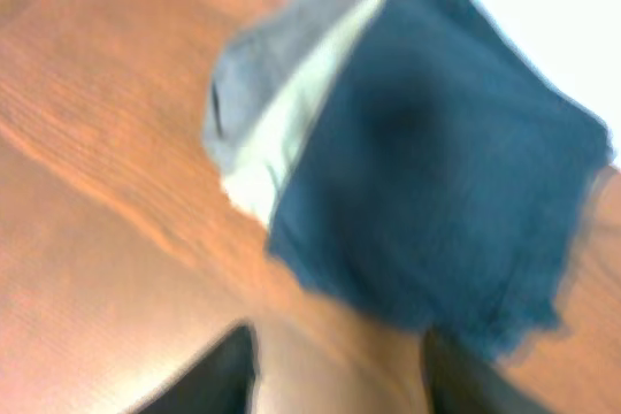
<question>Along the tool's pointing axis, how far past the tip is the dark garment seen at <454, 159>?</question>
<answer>24.0 cm</answer>
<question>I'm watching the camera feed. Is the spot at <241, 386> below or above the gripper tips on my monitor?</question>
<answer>Below</answer>
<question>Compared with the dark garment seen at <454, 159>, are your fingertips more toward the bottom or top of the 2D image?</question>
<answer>Bottom</answer>
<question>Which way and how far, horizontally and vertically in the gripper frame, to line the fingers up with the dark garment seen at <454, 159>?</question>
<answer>Right by 10.1 cm, then down by 3.3 cm</answer>
